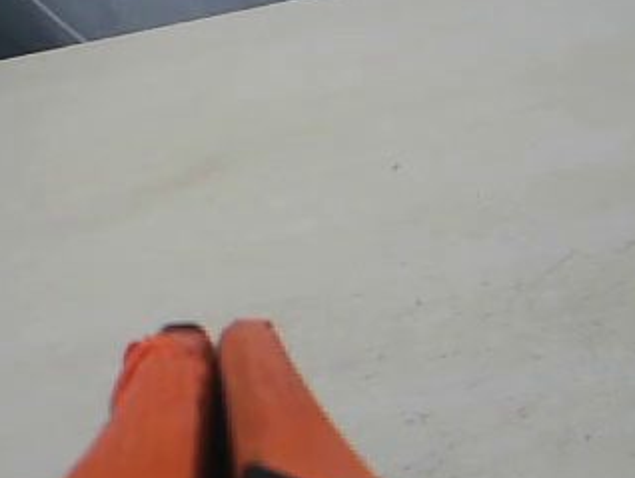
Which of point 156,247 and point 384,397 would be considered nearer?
point 384,397

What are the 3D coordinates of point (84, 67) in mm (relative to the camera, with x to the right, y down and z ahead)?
(-163, -120, 670)

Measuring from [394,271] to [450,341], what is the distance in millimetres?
50

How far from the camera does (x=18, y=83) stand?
2.178ft

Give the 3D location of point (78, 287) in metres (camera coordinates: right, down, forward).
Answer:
(-0.113, 0.023, 0.463)

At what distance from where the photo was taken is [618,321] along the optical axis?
0.403m

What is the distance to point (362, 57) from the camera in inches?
24.23

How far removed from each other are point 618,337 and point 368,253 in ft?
0.364

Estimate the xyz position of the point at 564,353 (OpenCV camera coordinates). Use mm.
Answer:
(92, 42, 393)

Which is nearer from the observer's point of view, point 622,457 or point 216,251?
point 622,457

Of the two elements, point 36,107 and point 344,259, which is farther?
point 36,107

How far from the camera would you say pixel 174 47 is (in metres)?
0.677

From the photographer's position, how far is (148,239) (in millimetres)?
488

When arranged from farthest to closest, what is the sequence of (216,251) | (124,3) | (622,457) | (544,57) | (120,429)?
(124,3), (544,57), (216,251), (622,457), (120,429)

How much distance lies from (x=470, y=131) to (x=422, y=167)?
0.127 feet

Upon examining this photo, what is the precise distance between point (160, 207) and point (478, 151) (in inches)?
6.52

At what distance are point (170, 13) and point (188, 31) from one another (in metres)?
0.085

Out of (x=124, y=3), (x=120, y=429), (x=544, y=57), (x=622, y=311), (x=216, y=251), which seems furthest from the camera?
(x=124, y=3)

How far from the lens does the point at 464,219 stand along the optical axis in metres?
0.467

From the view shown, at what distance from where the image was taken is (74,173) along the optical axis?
21.68 inches

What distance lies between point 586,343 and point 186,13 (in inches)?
18.97

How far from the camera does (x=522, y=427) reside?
36.8 cm

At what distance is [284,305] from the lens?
1.420 ft
